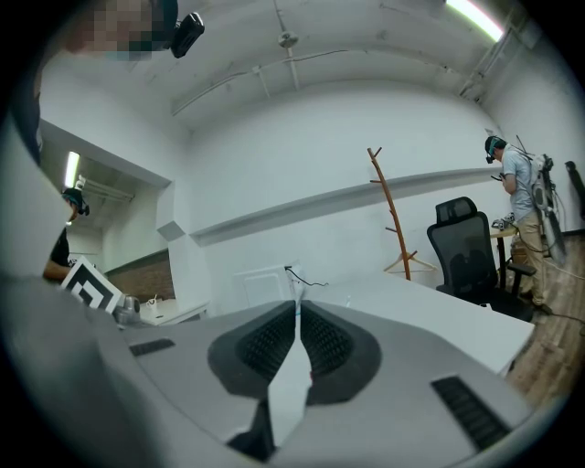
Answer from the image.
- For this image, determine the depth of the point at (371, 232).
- ~114.0 cm.
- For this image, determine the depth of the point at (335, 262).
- ~116.3 cm.
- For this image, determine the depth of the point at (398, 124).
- ~106.0 cm.
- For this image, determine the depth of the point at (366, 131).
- ~111.0 cm.
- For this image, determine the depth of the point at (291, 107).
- ~128.3 cm.
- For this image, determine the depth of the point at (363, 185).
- ~107.4 cm.
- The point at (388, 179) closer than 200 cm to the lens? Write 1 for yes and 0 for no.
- 1
